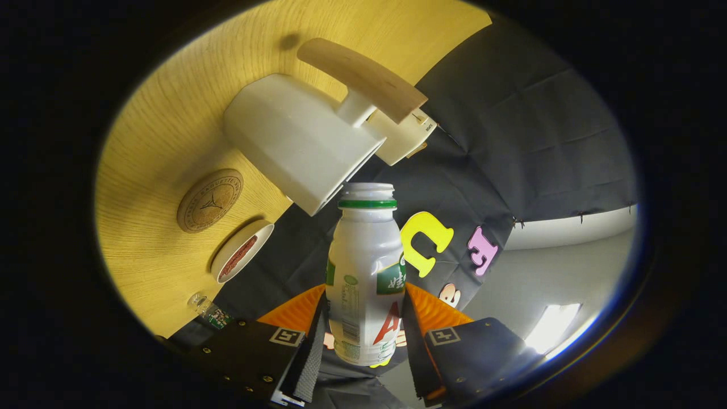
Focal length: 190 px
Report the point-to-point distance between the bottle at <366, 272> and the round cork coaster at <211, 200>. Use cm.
18.5
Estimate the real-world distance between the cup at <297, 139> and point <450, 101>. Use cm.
109.3
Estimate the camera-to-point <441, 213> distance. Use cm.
102.0
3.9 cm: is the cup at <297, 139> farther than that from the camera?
Yes
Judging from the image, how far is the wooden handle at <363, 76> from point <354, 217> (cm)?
9.1
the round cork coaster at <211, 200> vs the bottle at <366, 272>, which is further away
round cork coaster
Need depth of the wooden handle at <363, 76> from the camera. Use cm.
7.2
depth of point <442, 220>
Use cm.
101.9
